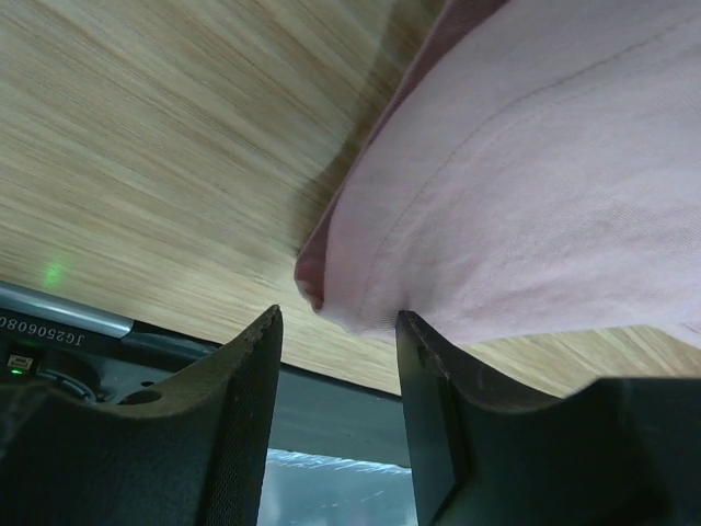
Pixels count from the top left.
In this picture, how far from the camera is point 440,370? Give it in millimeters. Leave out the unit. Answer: 92
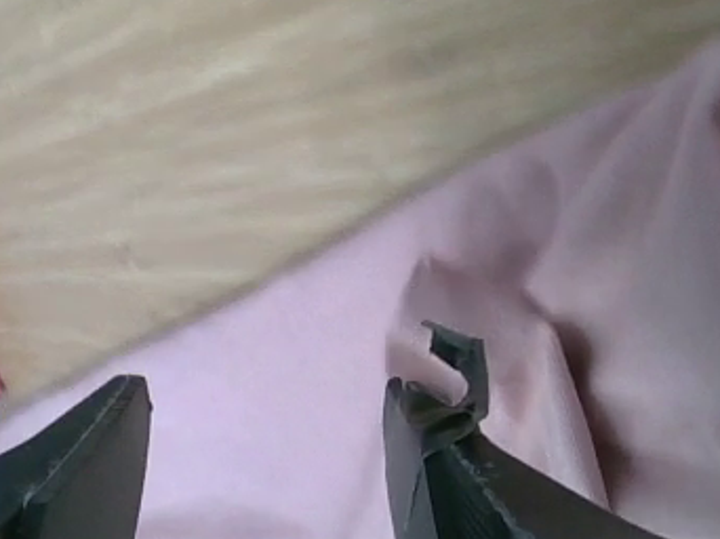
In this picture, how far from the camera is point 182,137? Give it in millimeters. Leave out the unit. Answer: 254
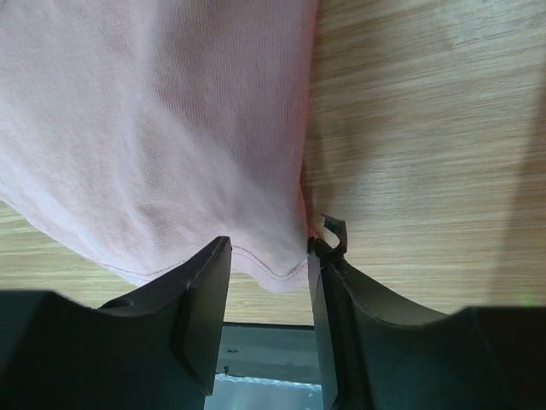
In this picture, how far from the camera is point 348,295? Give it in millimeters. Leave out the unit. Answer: 83
